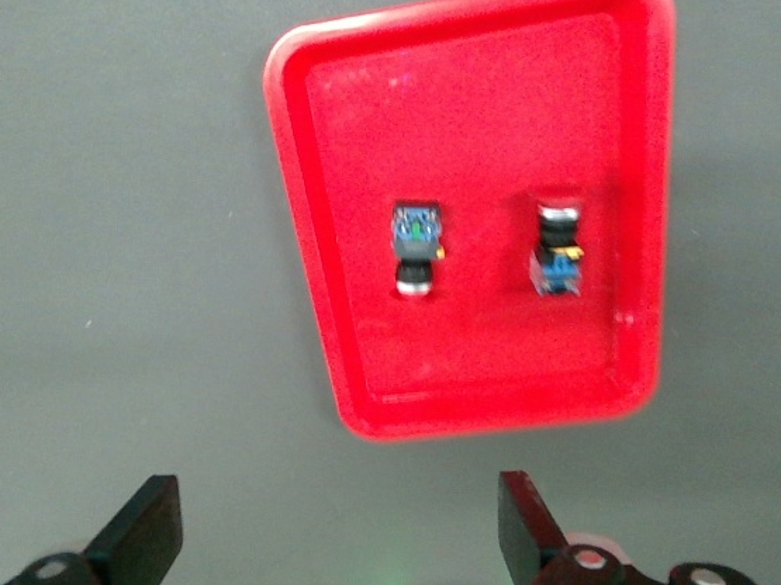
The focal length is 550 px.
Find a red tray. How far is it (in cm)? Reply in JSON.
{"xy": [484, 114], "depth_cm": 39.3}
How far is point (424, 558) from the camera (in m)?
0.574
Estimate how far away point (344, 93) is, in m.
0.391
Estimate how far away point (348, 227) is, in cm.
43.2
